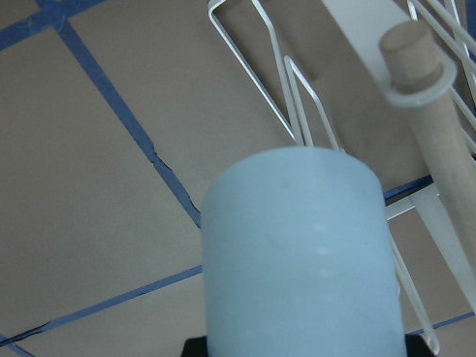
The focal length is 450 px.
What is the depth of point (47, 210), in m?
0.344
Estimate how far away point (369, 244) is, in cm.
13.7
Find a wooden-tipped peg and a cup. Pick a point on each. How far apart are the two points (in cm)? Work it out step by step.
Wooden-tipped peg: at (448, 170), depth: about 14.0 cm
Cup: at (301, 280), depth: about 12.5 cm
Difference in the image plane: about 5.6 cm
Depth difference = 14.0 - 12.5 = 1.5 cm
Distance = sqrt(difference in the image plane^2 + depth difference^2) = sqrt(5.6^2 + 1.5^2) = 5.8 cm
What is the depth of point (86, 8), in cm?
25.7
